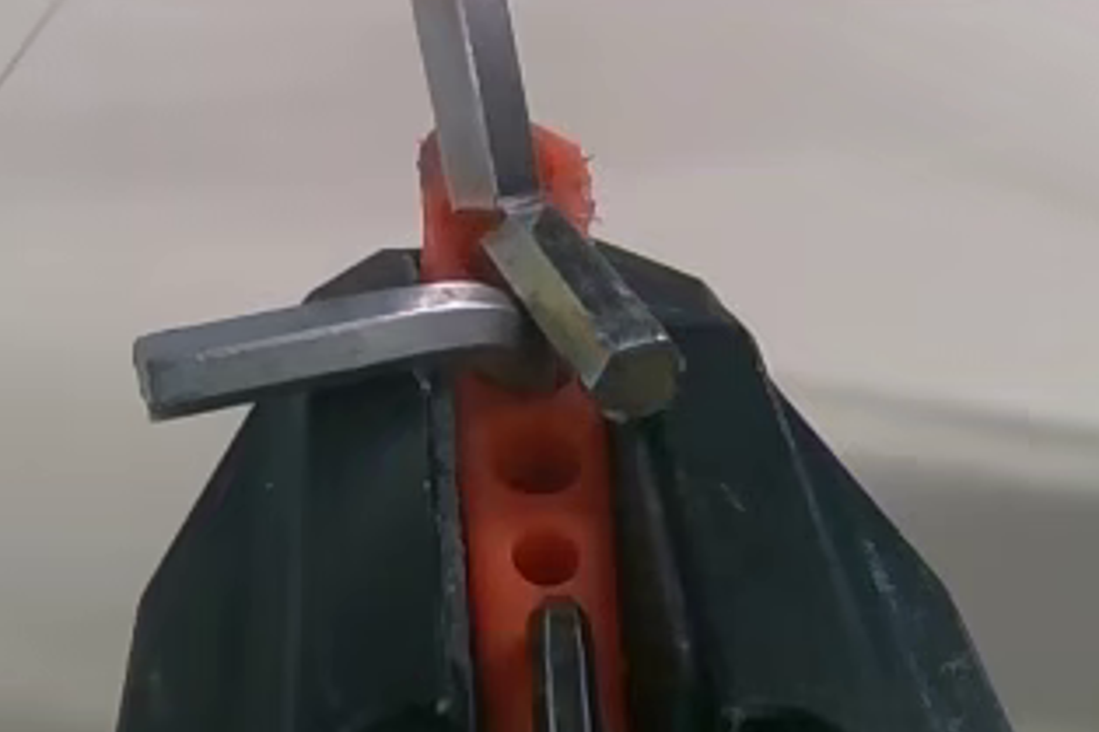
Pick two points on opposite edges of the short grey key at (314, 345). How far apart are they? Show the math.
Actual span ≈ 2.0 cm
Endpoints: (141, 381), (511, 306)
Span in the image = √((511 - 141)² + (381 - 306)²) = 378 px
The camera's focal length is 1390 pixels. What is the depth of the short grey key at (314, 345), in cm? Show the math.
Distance = focal length · actual span / span in the image = 1390 · 2.0 / 378 = 7.4 cm
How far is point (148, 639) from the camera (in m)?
0.07
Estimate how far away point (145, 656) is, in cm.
6.4
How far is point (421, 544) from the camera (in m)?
0.07
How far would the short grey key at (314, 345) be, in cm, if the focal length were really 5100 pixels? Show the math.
Distance = focal length · actual span / span in the image = 5100 · 2.0 / 378 = 27.0 cm
